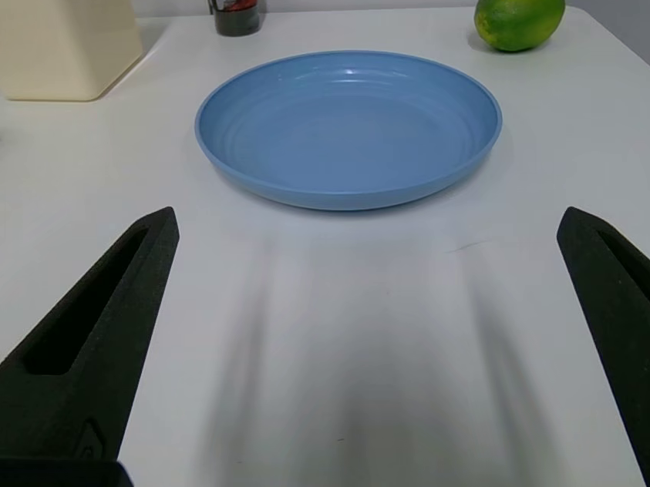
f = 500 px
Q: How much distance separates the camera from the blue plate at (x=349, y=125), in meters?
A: 0.367 m
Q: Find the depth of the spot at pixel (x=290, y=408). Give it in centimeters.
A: 19.9 cm
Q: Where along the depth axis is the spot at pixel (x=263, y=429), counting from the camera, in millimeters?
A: 192 mm
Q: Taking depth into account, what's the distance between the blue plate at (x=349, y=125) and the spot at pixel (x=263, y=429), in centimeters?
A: 24.0 cm
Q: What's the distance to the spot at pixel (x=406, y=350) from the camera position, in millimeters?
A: 218 mm
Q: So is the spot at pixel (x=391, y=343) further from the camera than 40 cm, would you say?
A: No
